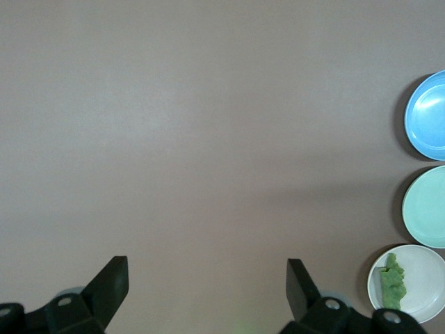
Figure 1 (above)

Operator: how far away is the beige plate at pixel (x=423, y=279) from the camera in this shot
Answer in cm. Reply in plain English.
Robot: Around 65.1 cm.
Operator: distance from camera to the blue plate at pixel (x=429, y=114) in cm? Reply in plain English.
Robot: Estimated at 59.7 cm.
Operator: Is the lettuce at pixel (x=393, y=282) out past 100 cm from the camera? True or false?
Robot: false
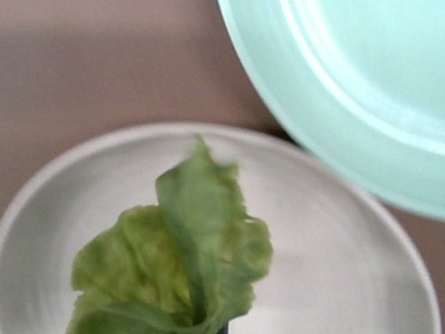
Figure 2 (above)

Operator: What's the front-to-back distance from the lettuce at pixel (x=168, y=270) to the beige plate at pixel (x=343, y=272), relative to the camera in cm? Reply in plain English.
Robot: My estimate is 5.2 cm.
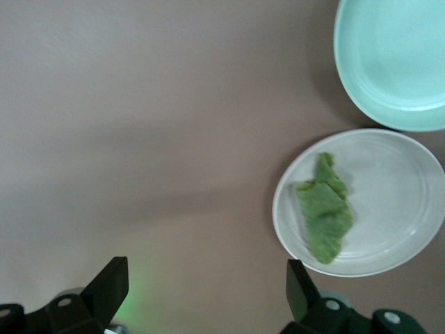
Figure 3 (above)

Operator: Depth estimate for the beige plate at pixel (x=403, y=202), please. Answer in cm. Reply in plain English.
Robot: Depth: 32.8 cm.
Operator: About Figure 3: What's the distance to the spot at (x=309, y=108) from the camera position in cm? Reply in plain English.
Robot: 30.0 cm from the camera.
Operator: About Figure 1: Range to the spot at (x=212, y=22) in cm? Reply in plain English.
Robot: 58.1 cm.
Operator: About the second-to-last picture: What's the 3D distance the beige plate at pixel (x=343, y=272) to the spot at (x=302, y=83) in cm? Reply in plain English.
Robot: ~8.5 cm
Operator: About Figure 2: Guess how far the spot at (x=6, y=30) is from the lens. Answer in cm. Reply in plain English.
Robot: Roughly 17.9 cm.
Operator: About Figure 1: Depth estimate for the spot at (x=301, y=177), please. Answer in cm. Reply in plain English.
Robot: Estimated at 62.7 cm.
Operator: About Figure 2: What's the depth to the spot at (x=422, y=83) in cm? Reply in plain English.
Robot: Approximately 15.3 cm.
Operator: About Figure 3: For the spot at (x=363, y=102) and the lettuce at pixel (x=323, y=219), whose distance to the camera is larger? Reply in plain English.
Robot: I'd go with the lettuce at pixel (x=323, y=219).
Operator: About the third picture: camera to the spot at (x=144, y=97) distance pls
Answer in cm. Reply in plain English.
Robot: I'd say 30.8 cm.
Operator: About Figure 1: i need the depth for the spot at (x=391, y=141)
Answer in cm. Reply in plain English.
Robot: Somewhere near 61.4 cm.
